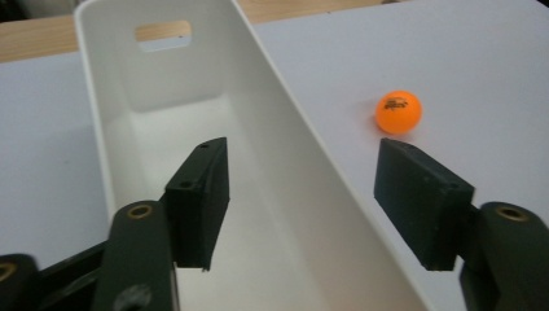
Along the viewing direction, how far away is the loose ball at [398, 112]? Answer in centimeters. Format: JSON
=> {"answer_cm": 24.7}
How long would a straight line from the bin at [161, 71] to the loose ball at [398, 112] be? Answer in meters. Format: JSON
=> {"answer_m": 0.205}
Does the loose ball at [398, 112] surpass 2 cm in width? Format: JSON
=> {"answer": true}
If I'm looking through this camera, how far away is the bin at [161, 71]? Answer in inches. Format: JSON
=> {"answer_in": 9.1}
